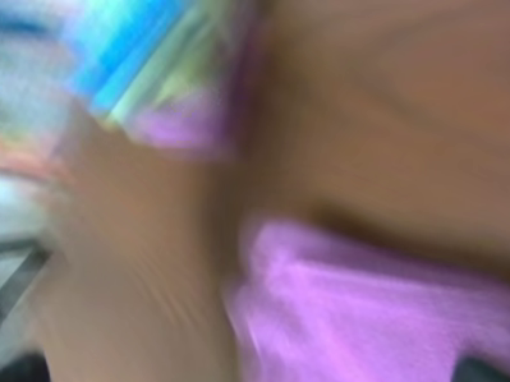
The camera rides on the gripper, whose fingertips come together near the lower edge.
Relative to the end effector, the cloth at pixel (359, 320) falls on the right.
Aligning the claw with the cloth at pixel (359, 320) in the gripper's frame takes 0.059 m to the right and 0.062 m down.
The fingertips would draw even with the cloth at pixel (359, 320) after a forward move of 0.104 m.
